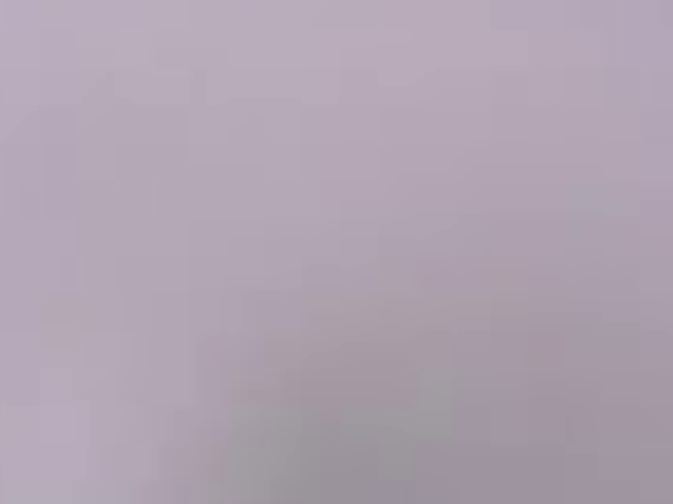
### Range to pixel (x=139, y=453)? Round it.
27 centimeters.

### What is the distance between the camera and pixel (x=418, y=277)? Round it.
29 centimeters.

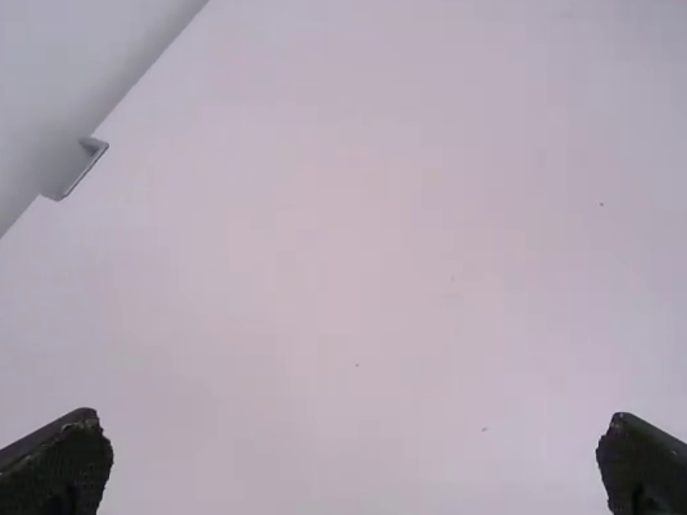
### Range to pixel (x=648, y=399)? Round it.
24 centimeters.

### What is the distance between the camera and pixel (x=461, y=143)? Round it.
35 centimeters.

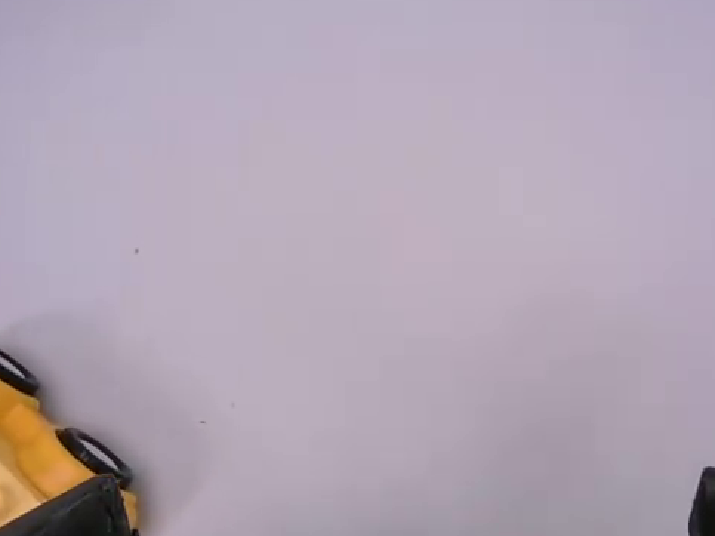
### Range to pixel (x=391, y=132)? Round it.
26 centimeters.

### What is the distance between the camera and pixel (x=19, y=326)? Round it.
22 centimeters.

